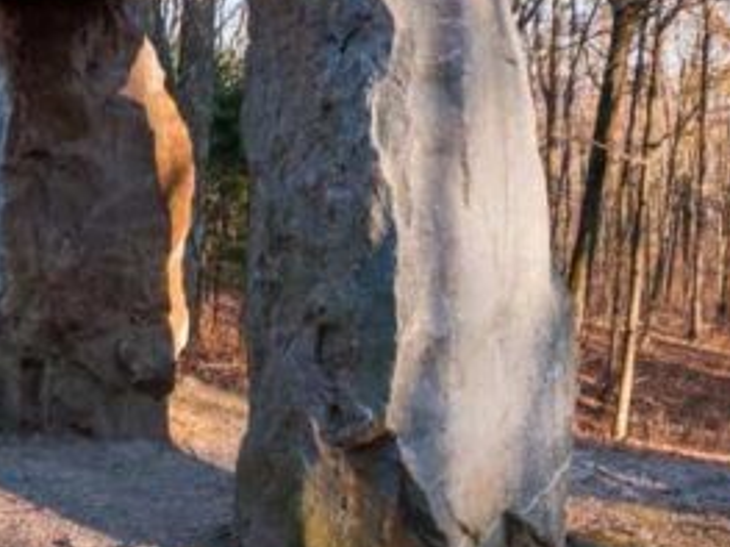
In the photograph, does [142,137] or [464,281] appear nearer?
[464,281]

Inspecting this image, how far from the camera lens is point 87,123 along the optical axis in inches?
263

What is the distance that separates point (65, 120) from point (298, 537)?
3539 mm

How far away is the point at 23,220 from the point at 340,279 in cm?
312

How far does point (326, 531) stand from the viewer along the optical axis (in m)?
4.34

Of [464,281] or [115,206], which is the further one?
[115,206]

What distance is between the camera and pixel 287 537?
4444mm

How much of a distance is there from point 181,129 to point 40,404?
2119 millimetres

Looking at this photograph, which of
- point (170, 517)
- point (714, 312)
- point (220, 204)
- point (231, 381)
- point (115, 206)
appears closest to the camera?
point (170, 517)

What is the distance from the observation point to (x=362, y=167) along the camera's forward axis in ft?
14.0

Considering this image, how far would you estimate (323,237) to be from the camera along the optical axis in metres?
4.40

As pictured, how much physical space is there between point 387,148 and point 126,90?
316 centimetres

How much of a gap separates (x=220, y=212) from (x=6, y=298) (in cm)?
773

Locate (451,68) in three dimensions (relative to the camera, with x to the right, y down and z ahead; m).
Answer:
(0.36, -0.87, 4.36)

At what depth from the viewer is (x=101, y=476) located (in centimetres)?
606

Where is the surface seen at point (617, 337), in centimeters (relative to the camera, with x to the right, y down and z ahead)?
(426, 104, 1897)

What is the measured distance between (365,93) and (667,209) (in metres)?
24.6

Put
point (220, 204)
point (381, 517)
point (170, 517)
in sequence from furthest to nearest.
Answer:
point (220, 204) → point (170, 517) → point (381, 517)

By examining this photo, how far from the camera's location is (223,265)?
14.5m

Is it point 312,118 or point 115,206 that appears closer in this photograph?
point 312,118

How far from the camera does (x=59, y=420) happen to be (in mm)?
6685

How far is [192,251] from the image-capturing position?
10.3m

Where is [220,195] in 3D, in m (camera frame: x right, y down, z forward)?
(-1.95, -1.05, 13.77)
